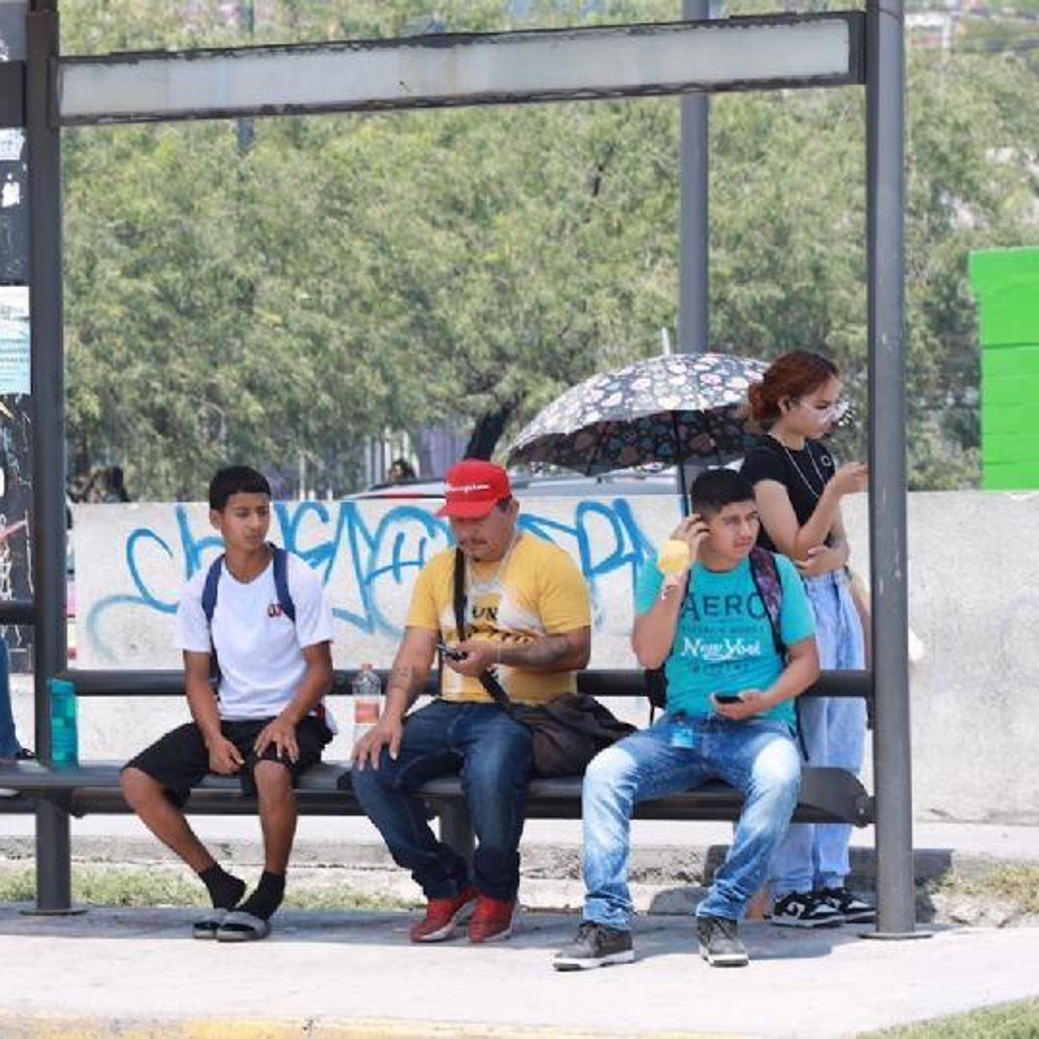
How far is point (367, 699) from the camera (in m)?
19.22
